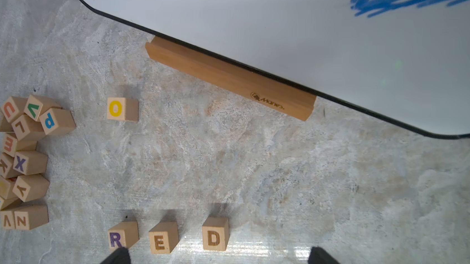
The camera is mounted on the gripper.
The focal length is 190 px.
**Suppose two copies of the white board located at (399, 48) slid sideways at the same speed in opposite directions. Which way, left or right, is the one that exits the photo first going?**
Right

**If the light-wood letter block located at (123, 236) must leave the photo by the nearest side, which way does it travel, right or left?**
Left

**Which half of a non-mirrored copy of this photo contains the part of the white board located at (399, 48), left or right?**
Right

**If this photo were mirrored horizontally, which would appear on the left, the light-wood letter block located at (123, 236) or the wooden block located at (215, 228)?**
The wooden block

